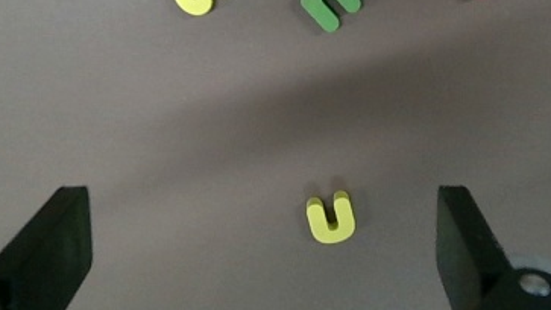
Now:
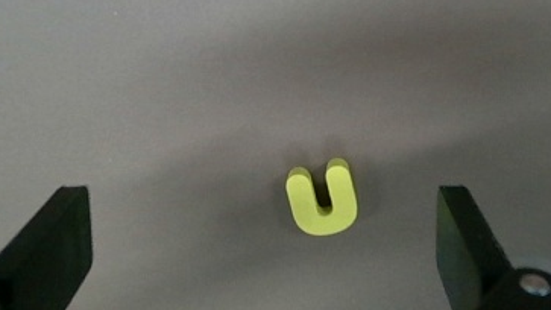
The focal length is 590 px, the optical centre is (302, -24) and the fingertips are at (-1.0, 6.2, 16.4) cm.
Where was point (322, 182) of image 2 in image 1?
[330, 207]
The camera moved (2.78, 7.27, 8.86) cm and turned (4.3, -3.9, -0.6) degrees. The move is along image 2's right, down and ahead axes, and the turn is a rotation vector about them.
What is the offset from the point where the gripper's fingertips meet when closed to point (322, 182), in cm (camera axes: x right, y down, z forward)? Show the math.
Match in image 1: (330, 207)
Lens distortion: small
Without the rotation = (330, 207) rotated by (-4.3, 3.9, 0.6) degrees = (369, 262)
Shift in y = 262 - 182 = 80 px
Pixels from centre = 262 - (-24) = 286 px
Depth = (focal length * move down - pixels from centre * move ahead) / shift = (590 * 7.27 - 286 * 8.86) / 80 = (4289.3 - 2533.96) / 80 = 1755.34 / 80 = 21.9 cm
Right of the camera = (x - centre x) * depth / focal length = (322 - 302) * 21.9 / 590 = 0.7 cm
Down from the camera = (y - centre y) * depth / focal length = (182 - (-24)) * 21.9 / 590 = 7.6 cm
From the fingertips = (right, down, depth) - fingertips = (0.7, 7.6, 21.9) - (-1.0, 6.2, 16.4) = (1.7, 1.4, 5.5) cm
Between the fingers? no
